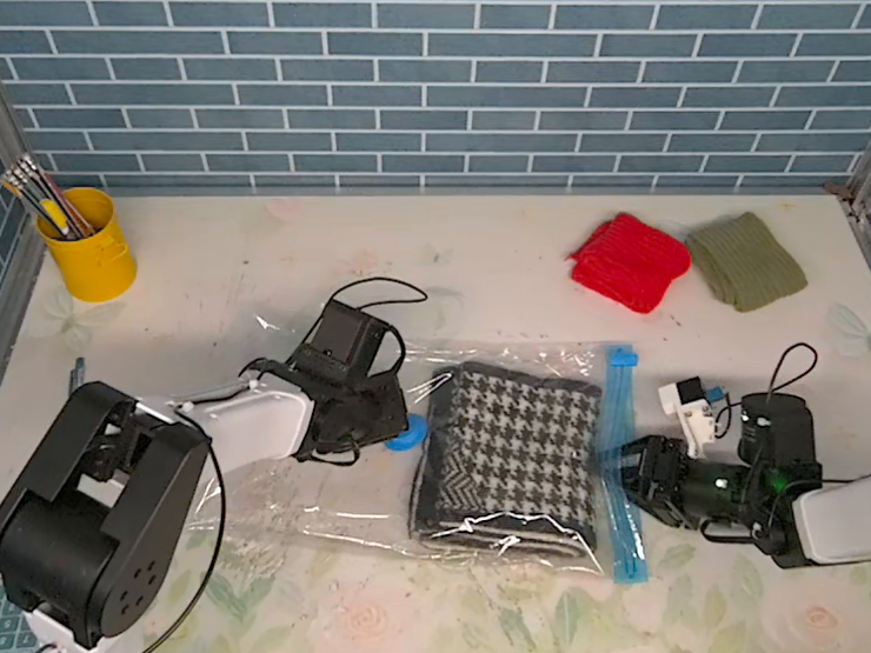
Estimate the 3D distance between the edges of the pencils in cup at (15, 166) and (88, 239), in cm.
11.6
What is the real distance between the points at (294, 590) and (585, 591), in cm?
29.5
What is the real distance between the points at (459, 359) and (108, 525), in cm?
57.8
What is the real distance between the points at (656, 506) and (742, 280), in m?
0.35
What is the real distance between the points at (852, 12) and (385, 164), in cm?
62.7
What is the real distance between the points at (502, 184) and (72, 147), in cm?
60.8
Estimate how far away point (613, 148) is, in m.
1.22
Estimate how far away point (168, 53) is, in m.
1.09
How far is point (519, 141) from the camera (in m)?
1.20
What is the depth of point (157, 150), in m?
1.22
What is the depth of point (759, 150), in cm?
122.0
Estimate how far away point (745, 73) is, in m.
1.11
